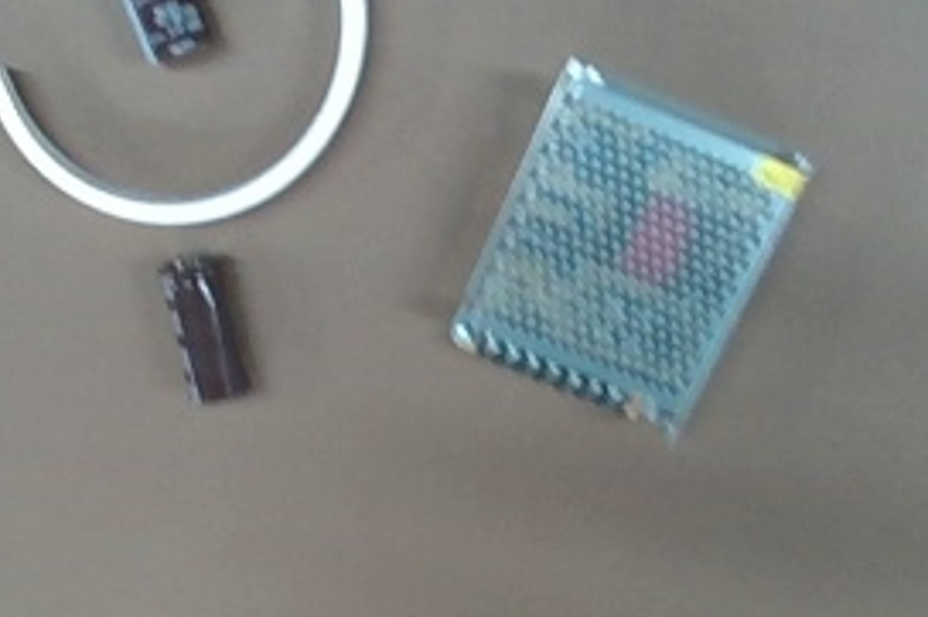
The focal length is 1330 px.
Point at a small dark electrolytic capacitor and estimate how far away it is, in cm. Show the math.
Pixel: (196, 281)
Edge pixels: (191, 258), (219, 398)
Span in pixels = √((219 − 191)² + (398 − 258)²) = 143 px
Actual span ≈ 6.2 cm
Distance = focal length × actual span ÷ span in pixels = 1330 × 6.2 ÷ 143 = 57.7 cm
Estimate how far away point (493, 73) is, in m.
0.557
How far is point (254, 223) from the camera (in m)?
0.581
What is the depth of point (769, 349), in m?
0.579
